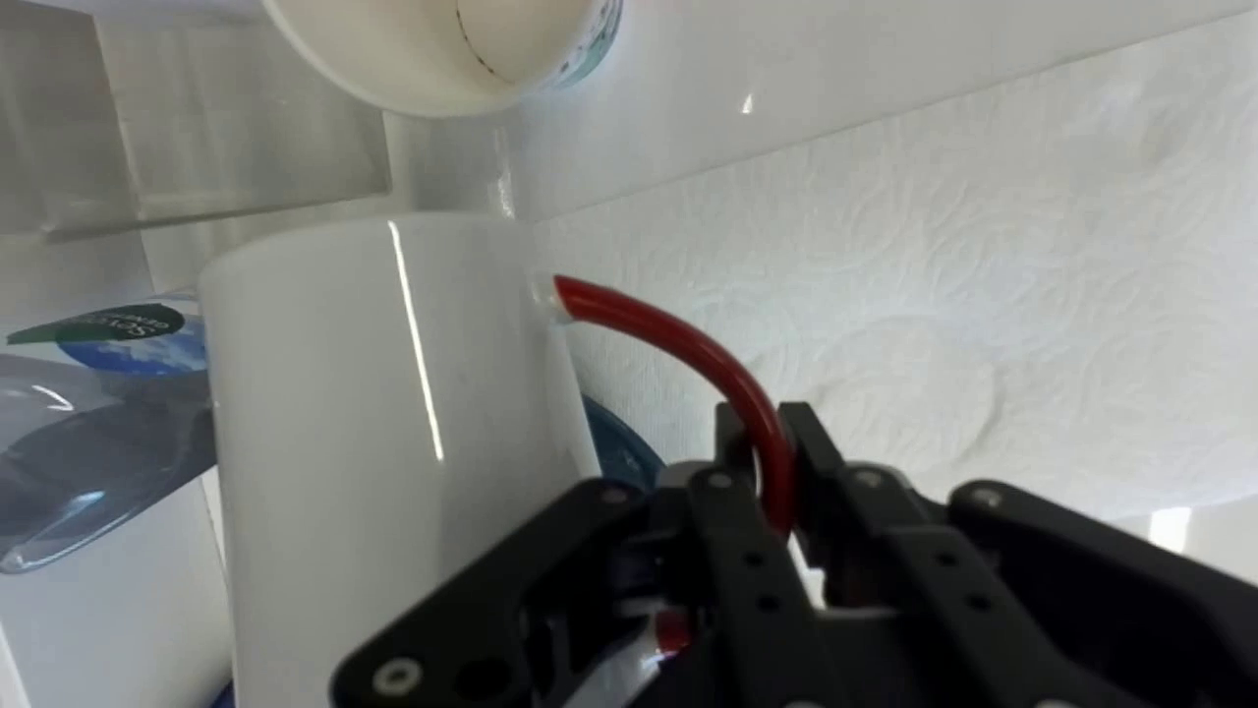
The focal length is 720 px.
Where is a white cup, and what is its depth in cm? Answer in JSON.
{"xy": [399, 419], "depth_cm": 12.6}
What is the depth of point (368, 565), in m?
0.122
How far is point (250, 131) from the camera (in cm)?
29.7
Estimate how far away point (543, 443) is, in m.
0.141
